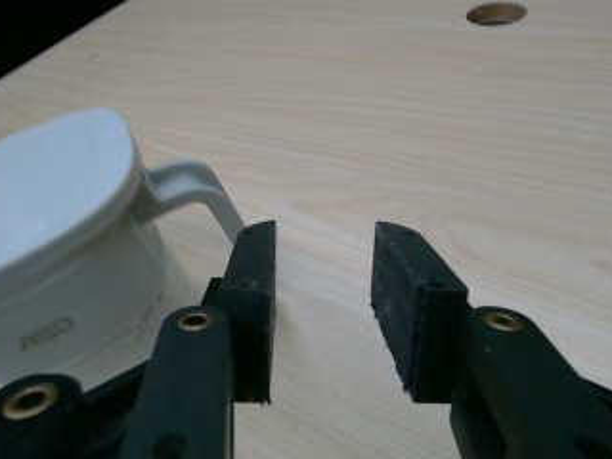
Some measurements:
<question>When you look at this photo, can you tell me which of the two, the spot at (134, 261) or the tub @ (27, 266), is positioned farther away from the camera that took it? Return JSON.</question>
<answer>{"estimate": "spot at (134, 261)"}</answer>
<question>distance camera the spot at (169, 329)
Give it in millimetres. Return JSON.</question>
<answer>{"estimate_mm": 66}</answer>
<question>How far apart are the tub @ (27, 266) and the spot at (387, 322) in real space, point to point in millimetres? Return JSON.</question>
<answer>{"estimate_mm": 95}</answer>
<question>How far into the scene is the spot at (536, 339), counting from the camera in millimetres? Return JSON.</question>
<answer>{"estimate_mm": 67}</answer>
